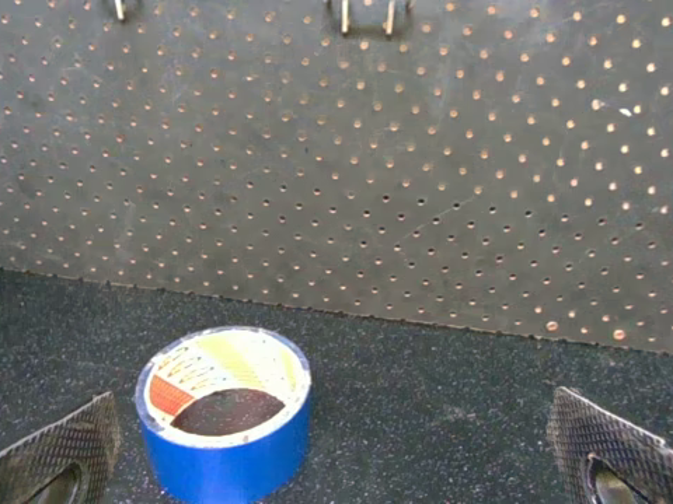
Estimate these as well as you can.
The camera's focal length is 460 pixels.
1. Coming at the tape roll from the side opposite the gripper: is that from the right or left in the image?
left
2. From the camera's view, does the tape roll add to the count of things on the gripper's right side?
no
